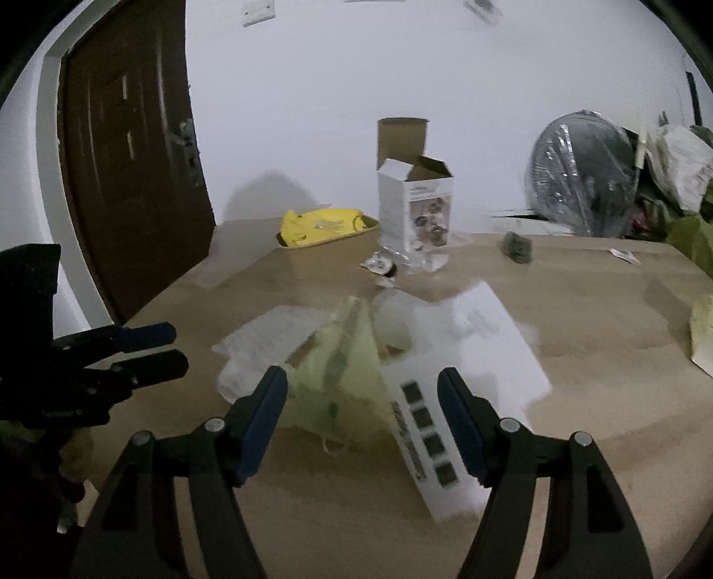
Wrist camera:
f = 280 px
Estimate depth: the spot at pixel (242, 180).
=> The depth is 0.640 metres.
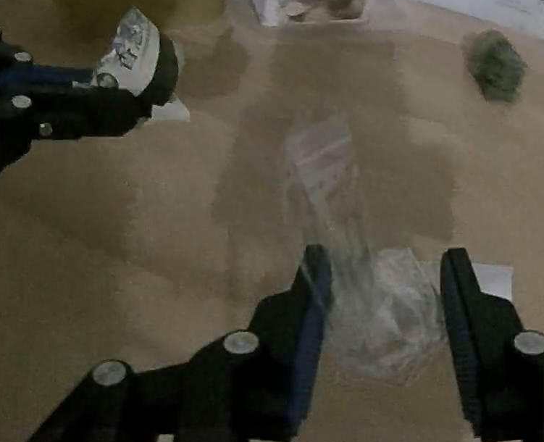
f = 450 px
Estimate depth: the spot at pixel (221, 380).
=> The depth is 0.078 metres.
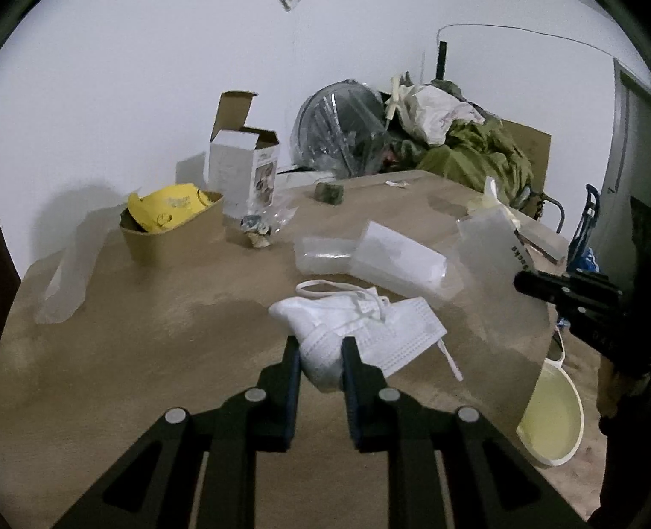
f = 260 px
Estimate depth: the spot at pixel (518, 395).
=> The depth is 0.183 metres.
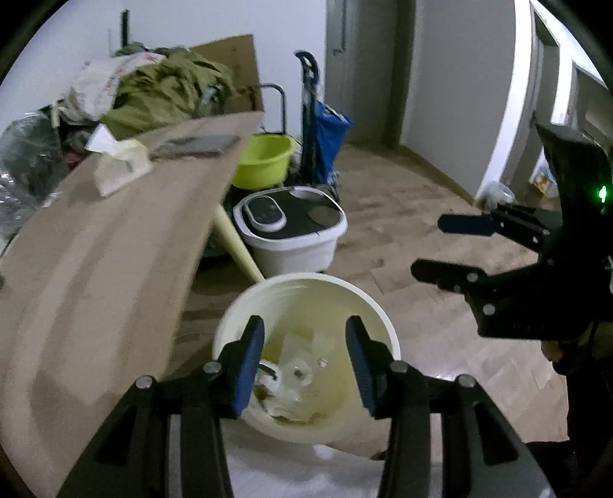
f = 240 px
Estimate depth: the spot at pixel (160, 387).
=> The depth is 0.068 metres.
